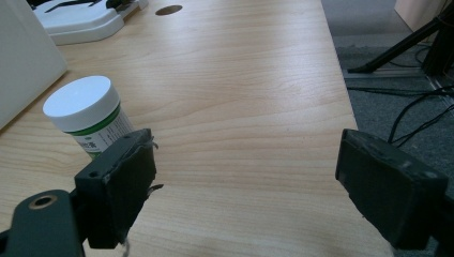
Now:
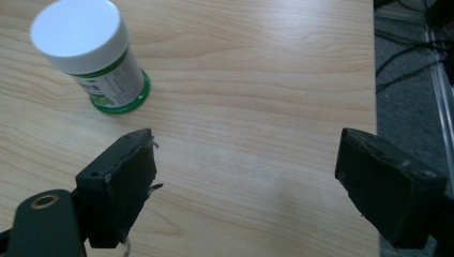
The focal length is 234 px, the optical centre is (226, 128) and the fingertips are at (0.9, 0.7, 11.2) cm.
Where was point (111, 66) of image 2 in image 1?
[104, 122]
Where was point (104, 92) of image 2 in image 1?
[100, 149]
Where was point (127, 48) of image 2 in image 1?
[119, 107]
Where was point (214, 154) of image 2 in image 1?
[200, 194]
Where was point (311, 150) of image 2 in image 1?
[298, 176]
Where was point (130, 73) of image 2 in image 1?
[122, 130]
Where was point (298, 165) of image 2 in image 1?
[286, 193]
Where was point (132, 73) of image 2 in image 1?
[124, 130]
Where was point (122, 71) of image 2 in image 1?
[114, 127]
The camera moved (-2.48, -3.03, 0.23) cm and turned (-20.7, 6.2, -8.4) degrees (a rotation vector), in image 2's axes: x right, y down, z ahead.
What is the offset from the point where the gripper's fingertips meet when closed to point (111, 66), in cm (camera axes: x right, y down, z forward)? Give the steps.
Match in image 1: (104, 122)
Lens distortion: small
With the camera's turn undone = (104, 122) rotated by (20.7, -6.2, 8.4) degrees = (65, 5)
Disparity in y = 5 − 66 = -61 px
Pixels from centre = 5 − 128 = -123 px
Depth = (focal length × move down − pixels from centre × move ahead) ÷ disparity = (234 × (-3.03) − (-123) × 0.23) ÷ (-61) = (-709.02 − (-28.29)) ÷ (-61) = -680.73 ÷ (-61) = 11.2 cm
Right of the camera = (x − centre x) × depth ÷ focal length = (111 − 226) × 11.2 ÷ 234 = -5.5 cm
Down from the camera = (y − centre y) × depth ÷ focal length = (66 − 128) × 11.2 ÷ 234 = -3.0 cm
Offset = (right, down, depth) − fingertips = (-5.5, -3.0, 11.2) − (0.9, 0.7, 11.2) = (-6.4, -3.7, 0.0) cm
Between the fingers? no
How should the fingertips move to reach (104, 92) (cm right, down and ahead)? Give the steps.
Match in image 1: (100, 149)
Lens distortion: small
With the camera's turn undone = (100, 149) rotated by (20.7, -6.2, 8.4) degrees = (62, 38)
Disparity in y = 38 − 92 = -54 px
Pixels from centre = 38 − 128 = -90 px
Depth = (focal length × move down − pixels from centre × move ahead) ÷ disparity = (234 × (-3.03) − (-90) × 0.23) ÷ (-54) = (-709.02 − (-20.7)) ÷ (-54) = -688.32 ÷ (-54) = 12.7 cm
Right of the camera = (x − centre x) × depth ÷ focal length = (104 − 226) × 12.7 ÷ 234 = -6.6 cm
Down from the camera = (y − centre y) × depth ÷ focal length = (92 − 128) × 12.7 ÷ 234 = -2.0 cm
Offset = (right, down, depth) − fingertips = (-6.6, -2.0, 12.7) − (0.9, 0.7, 11.2) = (-7.5, -2.7, 1.5) cm
Between the fingers? no
